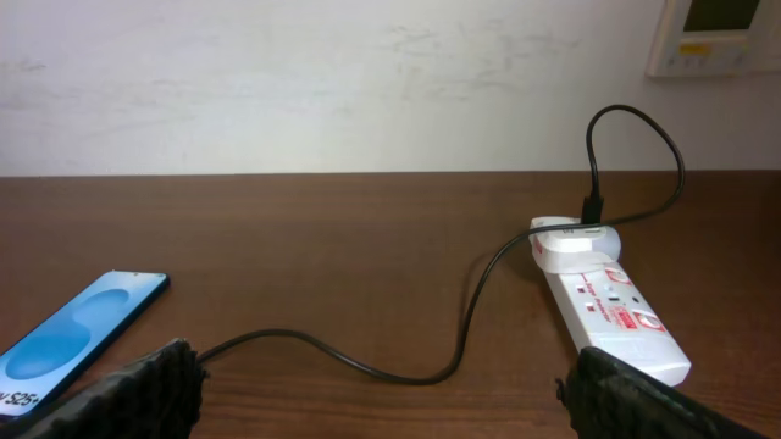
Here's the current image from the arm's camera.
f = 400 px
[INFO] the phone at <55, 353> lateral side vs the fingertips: Left.
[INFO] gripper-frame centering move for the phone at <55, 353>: Left by 26.3 cm and down by 15.4 cm.
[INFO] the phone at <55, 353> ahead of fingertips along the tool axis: 16.4 cm.
